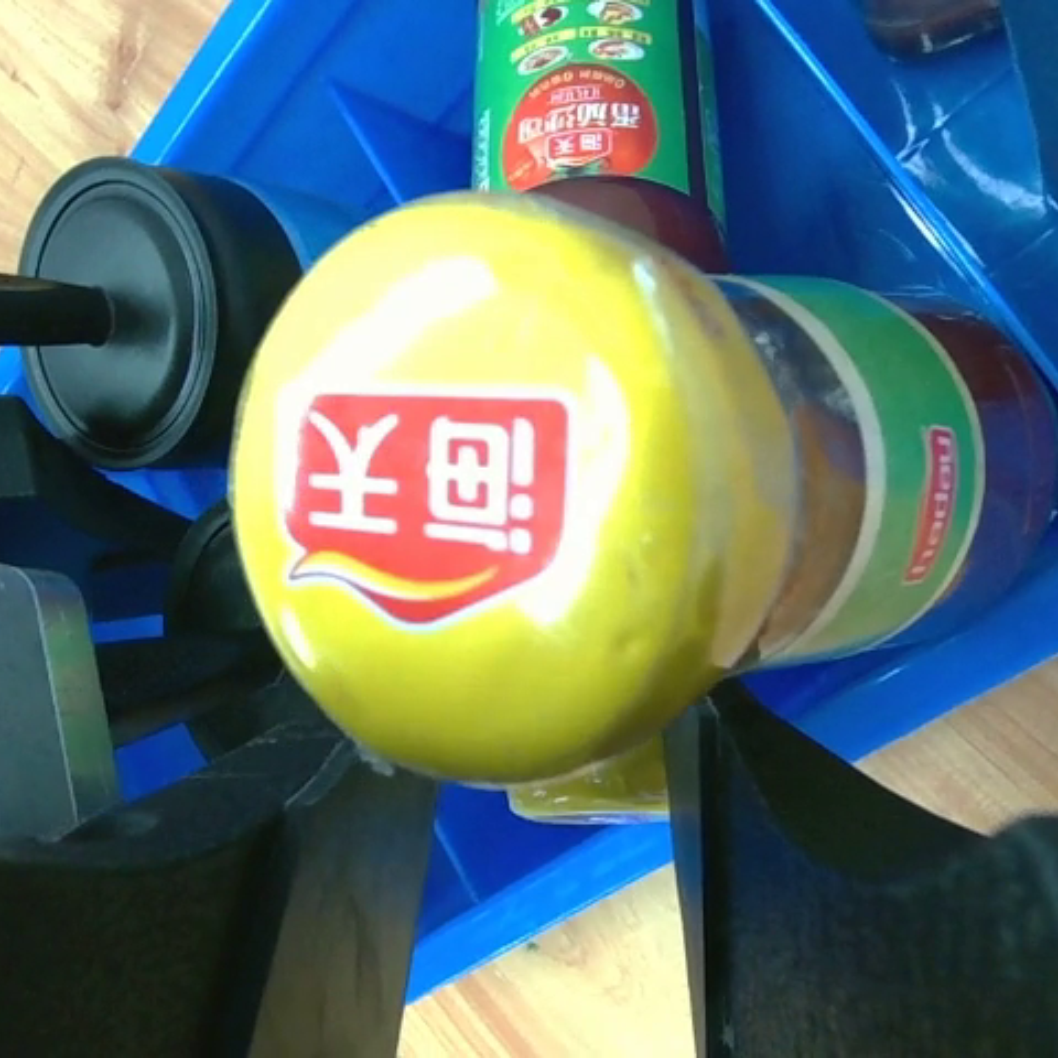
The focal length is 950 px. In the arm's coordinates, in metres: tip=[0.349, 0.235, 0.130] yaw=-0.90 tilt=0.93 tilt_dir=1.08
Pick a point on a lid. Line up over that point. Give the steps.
Lid: pixel (512, 474)
Where the gripper would land: (766, 583)
Gap right in the image ≈ 0.038 m (as if seen from straight overhead; perspective puts the point's pixel left of the landing spot)
Gap up in the image ≈ 0.026 m
Image right, in the arm's axes = (cos(yaw), sin(yaw)) = (cos(-0.90), sin(-0.90)) = (0.622, -0.783)
Image up, in the arm's axes = (-sin(yaw), cos(yaw)) = (0.783, 0.622)
Move = gap right × image right + gap up × image up = 0.038 × (0.622, -0.783) + 0.026 × (0.783, 0.622) = (0.044, -0.014) m
Target = tip + move = (0.349, 0.235) + (0.044, -0.014) = (0.393, 0.221) m
Distance to move = √(0.044² + (-0.014)²) = 0.046 m
Lined up to begin with (within 0.02 m)? 0.046 ≥ 0.02, so no
